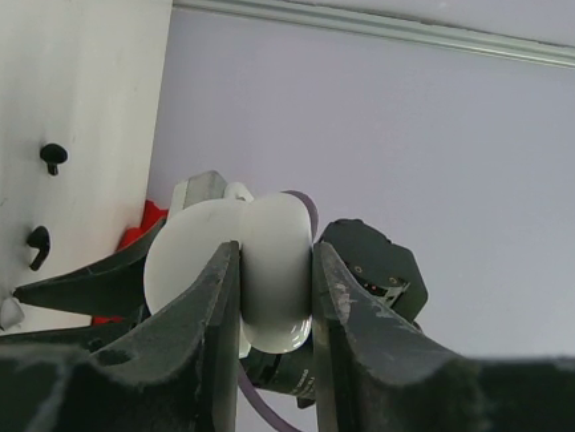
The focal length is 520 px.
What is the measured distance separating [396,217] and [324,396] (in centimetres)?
81.7

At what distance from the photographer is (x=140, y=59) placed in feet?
2.04

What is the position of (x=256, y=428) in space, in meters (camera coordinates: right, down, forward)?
(-0.050, 0.349, 0.872)

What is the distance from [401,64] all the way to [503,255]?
0.39 m

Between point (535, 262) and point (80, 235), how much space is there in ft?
2.61

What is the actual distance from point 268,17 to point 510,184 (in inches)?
20.67

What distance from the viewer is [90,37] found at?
0.42m

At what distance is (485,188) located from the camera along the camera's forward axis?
0.93 m

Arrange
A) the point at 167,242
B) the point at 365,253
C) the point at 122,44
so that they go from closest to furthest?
the point at 167,242, the point at 365,253, the point at 122,44

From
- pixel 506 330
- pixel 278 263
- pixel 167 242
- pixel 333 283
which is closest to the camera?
pixel 333 283

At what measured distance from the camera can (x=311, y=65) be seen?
2.947 feet

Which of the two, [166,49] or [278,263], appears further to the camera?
[166,49]

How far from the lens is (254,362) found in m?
0.32

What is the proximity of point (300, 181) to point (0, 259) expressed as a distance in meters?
0.62

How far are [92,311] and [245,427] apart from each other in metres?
0.61

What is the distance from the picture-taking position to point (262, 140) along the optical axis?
889 millimetres

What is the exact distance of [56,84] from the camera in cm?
35.6

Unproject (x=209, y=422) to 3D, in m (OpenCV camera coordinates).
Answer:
(-0.012, 0.031, 0.081)

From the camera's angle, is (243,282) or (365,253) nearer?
(243,282)

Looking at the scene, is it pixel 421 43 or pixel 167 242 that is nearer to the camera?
pixel 167 242

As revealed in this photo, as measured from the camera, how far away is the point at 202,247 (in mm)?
161

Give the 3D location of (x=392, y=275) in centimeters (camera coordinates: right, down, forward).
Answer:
(5.8, 3.3, 29.0)

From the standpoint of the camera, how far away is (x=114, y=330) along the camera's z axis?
27.8cm
